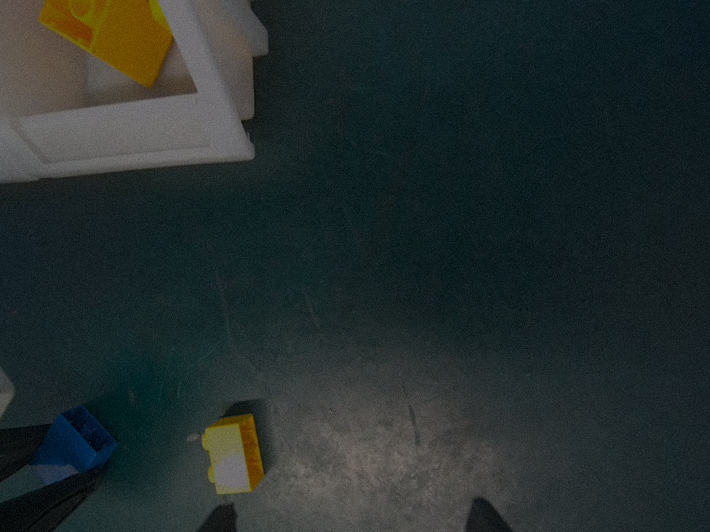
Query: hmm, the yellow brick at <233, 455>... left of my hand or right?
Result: Left.
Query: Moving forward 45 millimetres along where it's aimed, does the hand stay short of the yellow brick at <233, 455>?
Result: Yep.
